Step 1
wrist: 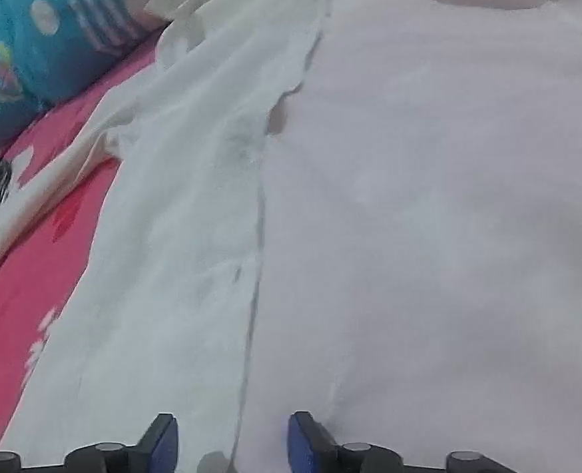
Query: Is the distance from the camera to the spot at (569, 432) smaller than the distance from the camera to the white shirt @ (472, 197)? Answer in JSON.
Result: {"value": true}
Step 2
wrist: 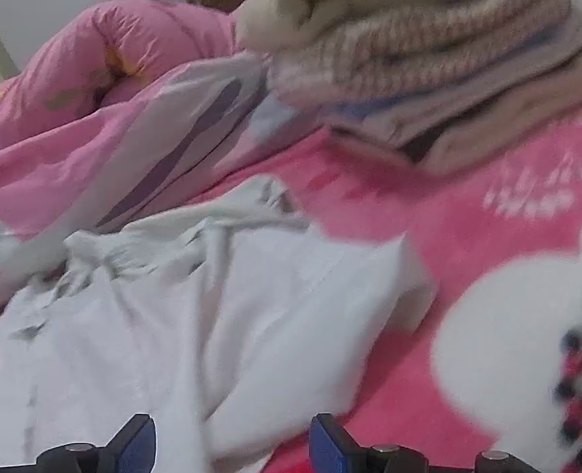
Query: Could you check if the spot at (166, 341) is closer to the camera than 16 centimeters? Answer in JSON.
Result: {"value": false}
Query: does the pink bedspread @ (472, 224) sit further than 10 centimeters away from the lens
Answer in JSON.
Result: {"value": true}
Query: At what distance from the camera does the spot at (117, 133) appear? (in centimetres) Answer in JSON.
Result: {"value_cm": 58.5}
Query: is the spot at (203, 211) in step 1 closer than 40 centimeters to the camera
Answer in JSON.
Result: {"value": true}
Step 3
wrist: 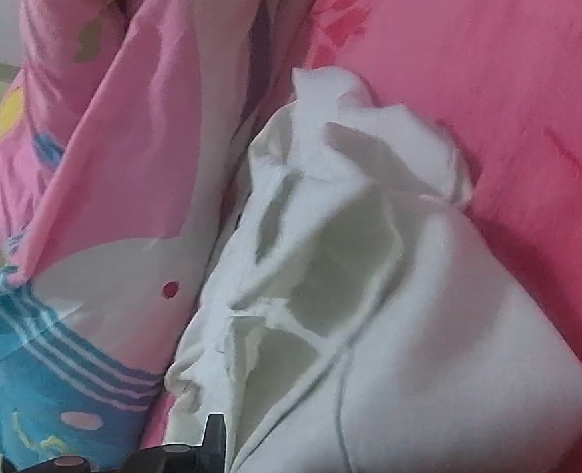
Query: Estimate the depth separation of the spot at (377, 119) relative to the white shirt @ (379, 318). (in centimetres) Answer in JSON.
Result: {"value_cm": 10.4}
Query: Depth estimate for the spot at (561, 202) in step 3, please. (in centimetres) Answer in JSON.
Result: {"value_cm": 11.4}
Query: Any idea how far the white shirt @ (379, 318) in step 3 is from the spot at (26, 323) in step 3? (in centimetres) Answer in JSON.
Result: {"value_cm": 52.4}
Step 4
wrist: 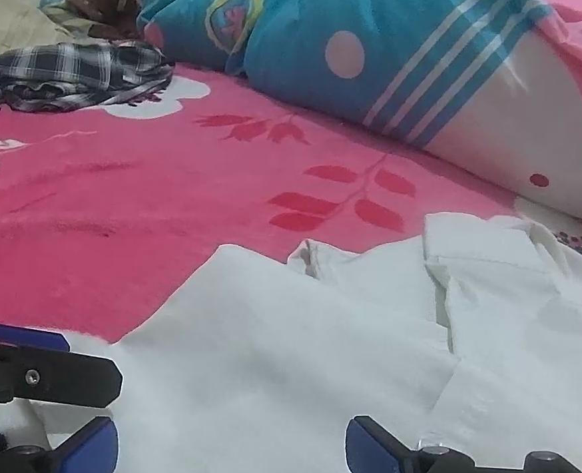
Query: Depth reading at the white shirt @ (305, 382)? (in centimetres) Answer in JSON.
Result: {"value_cm": 19.5}
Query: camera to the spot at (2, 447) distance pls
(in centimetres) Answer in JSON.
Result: {"value_cm": 15.8}
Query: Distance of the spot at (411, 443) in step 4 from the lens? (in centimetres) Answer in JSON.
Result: {"value_cm": 18.0}
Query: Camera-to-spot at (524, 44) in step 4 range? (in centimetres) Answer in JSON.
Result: {"value_cm": 44.4}
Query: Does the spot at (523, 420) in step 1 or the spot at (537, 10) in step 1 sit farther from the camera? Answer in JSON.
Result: {"value": "spot at (537, 10) in step 1"}
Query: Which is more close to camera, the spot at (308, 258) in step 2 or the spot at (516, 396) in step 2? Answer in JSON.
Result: {"value": "spot at (516, 396) in step 2"}
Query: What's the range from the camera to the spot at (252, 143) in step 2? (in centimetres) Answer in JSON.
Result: {"value_cm": 66.7}
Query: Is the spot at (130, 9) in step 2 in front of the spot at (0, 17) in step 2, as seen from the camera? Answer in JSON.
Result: {"value": true}
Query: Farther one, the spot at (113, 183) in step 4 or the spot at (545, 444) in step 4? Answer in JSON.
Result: {"value": "spot at (113, 183) in step 4"}
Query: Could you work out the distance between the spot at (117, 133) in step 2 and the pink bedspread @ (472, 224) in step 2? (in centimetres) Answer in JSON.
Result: {"value_cm": 45.0}
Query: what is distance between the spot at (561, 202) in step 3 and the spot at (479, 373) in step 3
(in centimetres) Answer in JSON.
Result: {"value_cm": 6.2}
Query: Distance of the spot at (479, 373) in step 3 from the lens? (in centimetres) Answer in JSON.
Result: {"value_cm": 7.6}
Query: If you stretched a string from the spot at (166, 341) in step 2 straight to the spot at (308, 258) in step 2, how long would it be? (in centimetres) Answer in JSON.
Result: {"value_cm": 11.3}
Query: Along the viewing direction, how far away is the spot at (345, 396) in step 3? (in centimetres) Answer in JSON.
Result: {"value_cm": 7.6}
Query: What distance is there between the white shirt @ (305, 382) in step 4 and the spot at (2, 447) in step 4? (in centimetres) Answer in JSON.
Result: {"value_cm": 12.7}
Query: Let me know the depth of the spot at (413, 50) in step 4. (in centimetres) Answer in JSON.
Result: {"value_cm": 50.0}
